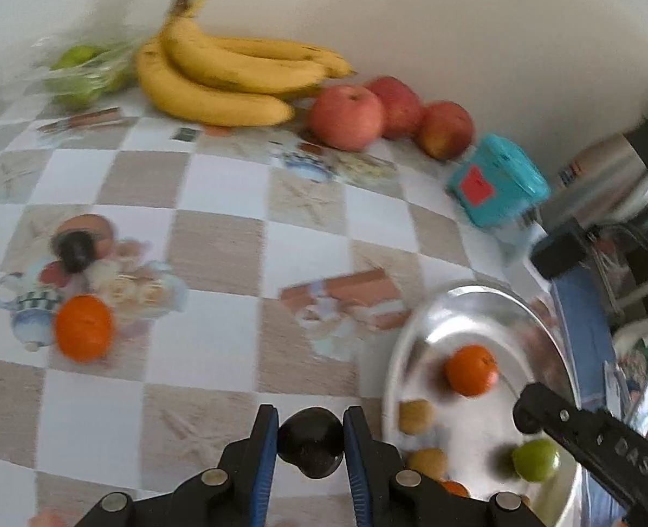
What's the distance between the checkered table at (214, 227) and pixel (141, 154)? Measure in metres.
around 0.102m
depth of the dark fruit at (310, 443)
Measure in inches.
around 4.2in
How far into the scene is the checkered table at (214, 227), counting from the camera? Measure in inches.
around 8.9in
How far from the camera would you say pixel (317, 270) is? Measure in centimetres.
around 23.9cm
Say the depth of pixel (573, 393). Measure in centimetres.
around 24.1cm
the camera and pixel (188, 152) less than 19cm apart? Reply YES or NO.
NO
